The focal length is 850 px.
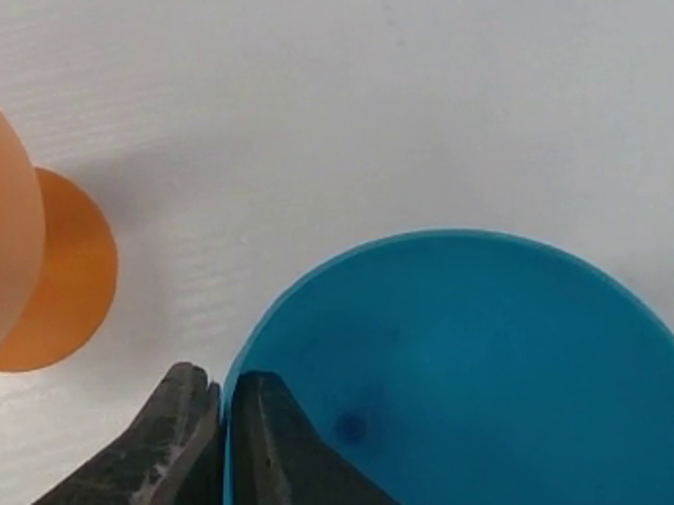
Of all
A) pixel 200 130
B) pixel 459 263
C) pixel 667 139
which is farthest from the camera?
pixel 667 139

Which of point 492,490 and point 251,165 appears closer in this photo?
point 492,490

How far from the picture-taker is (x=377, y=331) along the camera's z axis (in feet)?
0.522

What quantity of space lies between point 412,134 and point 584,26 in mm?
77

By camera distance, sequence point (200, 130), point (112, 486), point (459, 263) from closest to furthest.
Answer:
point (112, 486) → point (459, 263) → point (200, 130)

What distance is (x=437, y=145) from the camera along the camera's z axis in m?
0.318

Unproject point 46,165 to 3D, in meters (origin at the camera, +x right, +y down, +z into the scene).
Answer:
(-0.106, -0.032, 0.299)

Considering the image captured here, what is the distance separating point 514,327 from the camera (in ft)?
0.516

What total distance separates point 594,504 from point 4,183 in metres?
0.119

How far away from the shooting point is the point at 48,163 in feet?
0.982

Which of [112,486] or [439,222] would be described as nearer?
[112,486]

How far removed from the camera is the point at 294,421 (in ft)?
0.363

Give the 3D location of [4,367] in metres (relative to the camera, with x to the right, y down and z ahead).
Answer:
(-0.118, 0.041, 0.288)

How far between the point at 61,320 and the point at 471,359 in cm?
18.0

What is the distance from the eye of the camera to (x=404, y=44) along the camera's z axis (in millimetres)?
320

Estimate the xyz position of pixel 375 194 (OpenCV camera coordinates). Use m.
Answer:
(0.013, -0.021, 0.314)

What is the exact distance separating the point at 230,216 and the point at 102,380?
0.247 ft

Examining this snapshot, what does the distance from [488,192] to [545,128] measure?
3.2cm

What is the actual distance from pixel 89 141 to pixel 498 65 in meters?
0.154

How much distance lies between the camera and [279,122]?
31.2cm

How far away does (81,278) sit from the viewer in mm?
294

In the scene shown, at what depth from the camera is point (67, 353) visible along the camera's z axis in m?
0.293

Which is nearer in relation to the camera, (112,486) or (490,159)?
(112,486)
